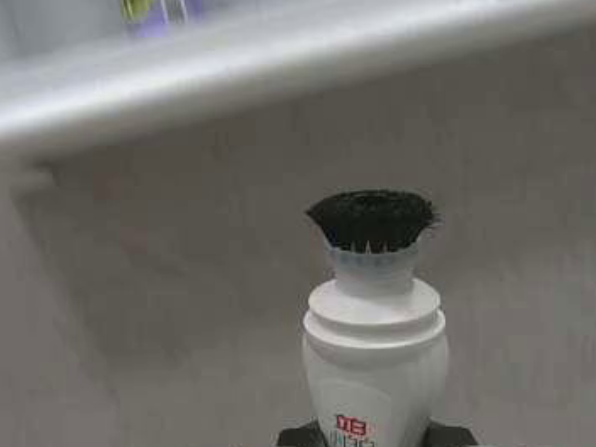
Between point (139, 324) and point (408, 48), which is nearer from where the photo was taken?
point (408, 48)

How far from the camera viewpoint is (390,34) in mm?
298

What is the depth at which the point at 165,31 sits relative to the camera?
0.338 meters

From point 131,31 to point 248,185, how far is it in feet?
0.361

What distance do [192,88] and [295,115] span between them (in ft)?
0.407

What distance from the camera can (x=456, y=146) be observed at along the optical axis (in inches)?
16.21

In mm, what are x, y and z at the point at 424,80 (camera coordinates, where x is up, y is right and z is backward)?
(86, 77, -411)

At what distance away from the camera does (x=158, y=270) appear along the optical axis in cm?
41.3

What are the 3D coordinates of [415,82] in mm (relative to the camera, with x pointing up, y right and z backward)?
(85, 72, -412)

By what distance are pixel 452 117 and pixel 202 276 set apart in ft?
0.596

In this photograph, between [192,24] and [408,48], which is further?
[192,24]

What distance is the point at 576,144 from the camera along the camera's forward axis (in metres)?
0.411

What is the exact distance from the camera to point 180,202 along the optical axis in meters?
0.412

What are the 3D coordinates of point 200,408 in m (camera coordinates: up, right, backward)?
(-0.116, -0.061, -0.413)

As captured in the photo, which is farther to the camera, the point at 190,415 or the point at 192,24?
the point at 190,415

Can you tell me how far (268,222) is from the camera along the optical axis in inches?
16.22

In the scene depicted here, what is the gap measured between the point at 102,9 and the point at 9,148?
5.96 inches

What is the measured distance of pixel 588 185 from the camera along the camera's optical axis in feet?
1.350

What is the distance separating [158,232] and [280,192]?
0.078 m

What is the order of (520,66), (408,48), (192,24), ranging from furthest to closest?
(520,66) > (192,24) > (408,48)

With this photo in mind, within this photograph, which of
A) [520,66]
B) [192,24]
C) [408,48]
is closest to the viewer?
[408,48]

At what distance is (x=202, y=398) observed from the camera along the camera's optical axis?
41.3cm

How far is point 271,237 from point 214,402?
0.357 feet
